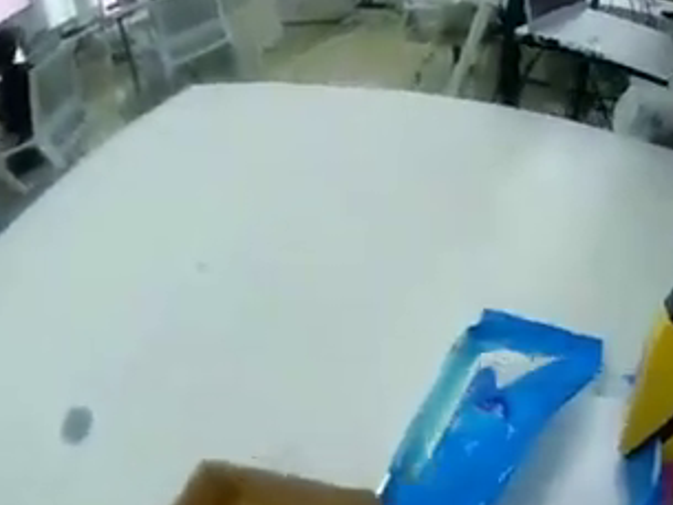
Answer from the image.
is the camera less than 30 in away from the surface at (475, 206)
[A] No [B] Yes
[B] Yes
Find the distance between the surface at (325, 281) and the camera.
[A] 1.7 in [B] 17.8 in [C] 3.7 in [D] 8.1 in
[B] 17.8 in
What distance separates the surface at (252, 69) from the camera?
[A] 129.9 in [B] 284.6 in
[A] 129.9 in
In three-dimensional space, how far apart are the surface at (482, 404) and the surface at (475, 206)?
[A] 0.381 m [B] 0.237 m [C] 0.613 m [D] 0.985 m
[A] 0.381 m
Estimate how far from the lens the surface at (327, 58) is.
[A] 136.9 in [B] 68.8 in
[A] 136.9 in
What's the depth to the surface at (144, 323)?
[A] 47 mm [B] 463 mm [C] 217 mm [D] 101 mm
[B] 463 mm
